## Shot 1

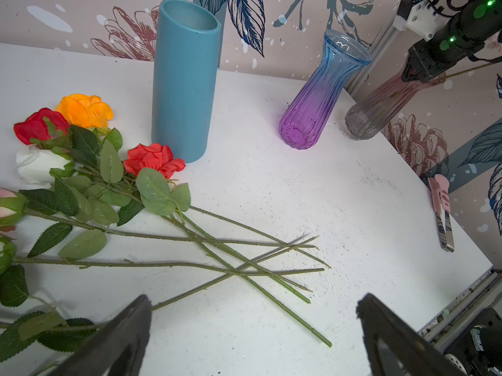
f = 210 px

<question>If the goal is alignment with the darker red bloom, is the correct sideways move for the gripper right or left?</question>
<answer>left</answer>
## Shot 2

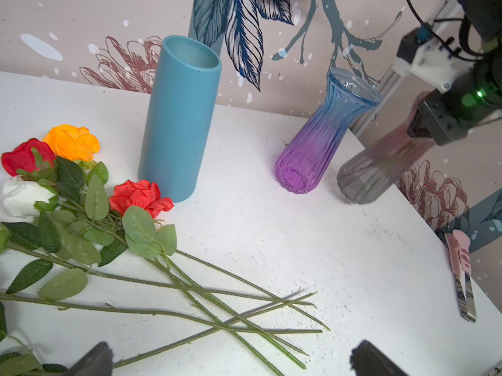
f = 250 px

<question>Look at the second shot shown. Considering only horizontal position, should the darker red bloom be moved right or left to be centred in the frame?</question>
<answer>right</answer>
